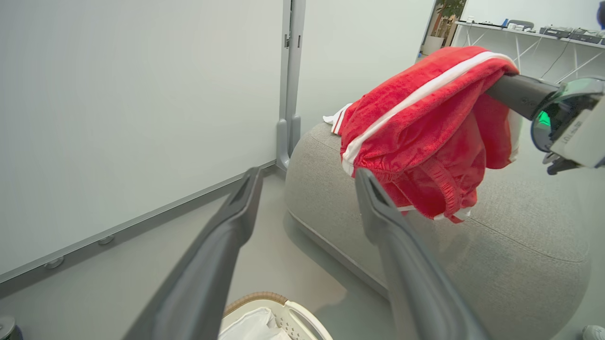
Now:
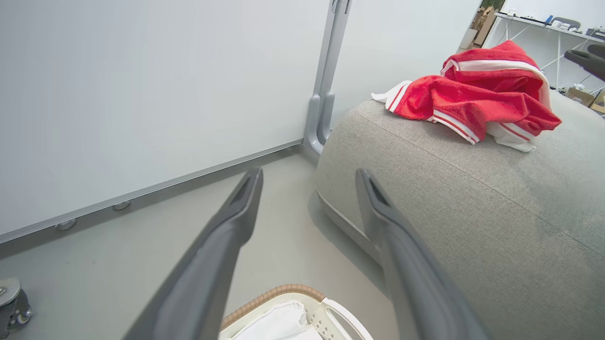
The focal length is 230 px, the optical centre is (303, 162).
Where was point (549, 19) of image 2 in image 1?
[505, 22]
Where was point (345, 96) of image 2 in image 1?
[310, 116]
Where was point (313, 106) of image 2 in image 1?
[280, 129]
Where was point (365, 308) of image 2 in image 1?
[337, 310]
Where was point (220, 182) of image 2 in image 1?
[200, 208]
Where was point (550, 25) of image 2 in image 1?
[506, 28]
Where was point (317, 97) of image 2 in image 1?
[284, 121]
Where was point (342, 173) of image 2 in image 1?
[302, 189]
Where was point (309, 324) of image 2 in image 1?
[279, 327]
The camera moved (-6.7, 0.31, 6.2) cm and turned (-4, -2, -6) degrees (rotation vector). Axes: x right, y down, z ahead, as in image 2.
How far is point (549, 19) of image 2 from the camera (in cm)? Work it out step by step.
In image 1: (505, 22)
Lens distortion: too large to triangulate
Estimated depth ~ 255.8 cm
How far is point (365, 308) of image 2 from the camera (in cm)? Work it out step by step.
In image 1: (337, 310)
Lens distortion: small
Corrected for the turn = (337, 310) rotated by (4, 2, 6) degrees = (329, 292)
Parallax in x = 329 - 365 = -36 px
Pixels from centre = 329 - 303 = 26 px
Depth = (focal length * move right - pixels from centre * move ahead) / parallax = (230 * (-6.7) - 26 * 6.2) / (-36) = (-1541 - 161.2) / (-36) = -1702.2 / (-36) = 47.3 cm
